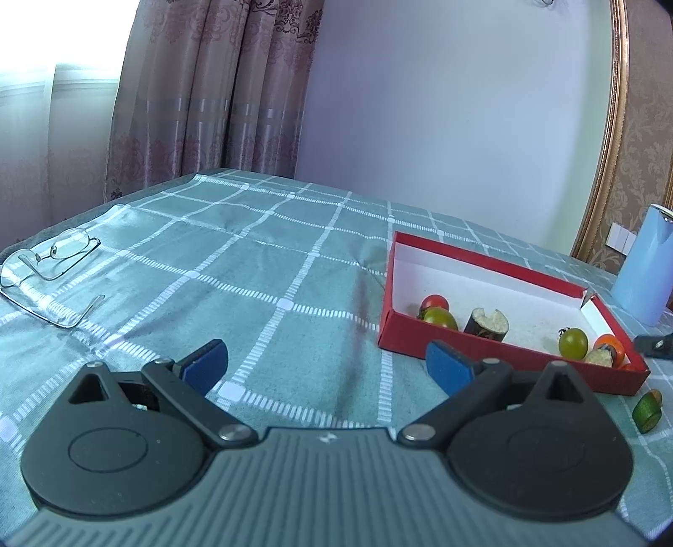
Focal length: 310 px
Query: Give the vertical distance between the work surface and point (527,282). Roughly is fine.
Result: 2 centimeters
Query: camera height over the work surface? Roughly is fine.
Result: 15 centimeters
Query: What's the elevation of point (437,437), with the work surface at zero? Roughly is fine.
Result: 9 centimeters
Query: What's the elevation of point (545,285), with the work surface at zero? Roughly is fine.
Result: 2 centimeters
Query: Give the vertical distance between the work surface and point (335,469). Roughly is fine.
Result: 9 centimeters
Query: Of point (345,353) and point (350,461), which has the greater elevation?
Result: point (350,461)
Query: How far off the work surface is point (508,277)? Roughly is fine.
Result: 2 centimeters
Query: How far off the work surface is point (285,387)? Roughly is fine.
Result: 0 centimeters
